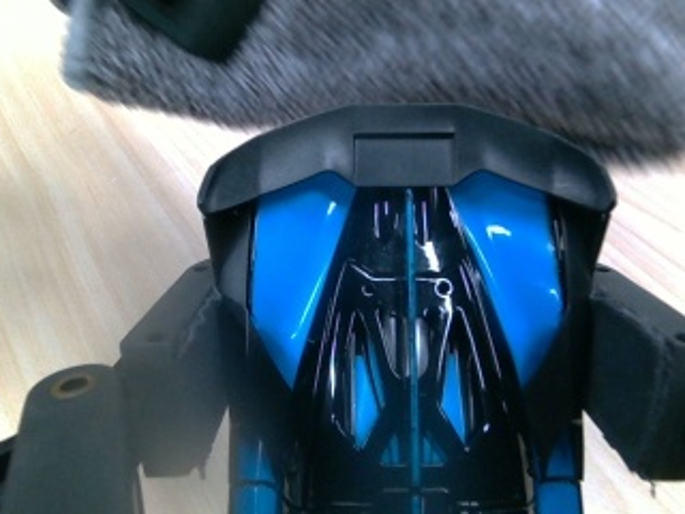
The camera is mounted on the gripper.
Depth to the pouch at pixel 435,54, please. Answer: 4.0 inches
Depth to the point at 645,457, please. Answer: 2.5 inches
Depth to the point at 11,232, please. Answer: 8.9 inches
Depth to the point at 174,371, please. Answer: 2.5 inches
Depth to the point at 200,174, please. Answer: 9.5 inches
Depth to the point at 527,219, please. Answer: 2.9 inches
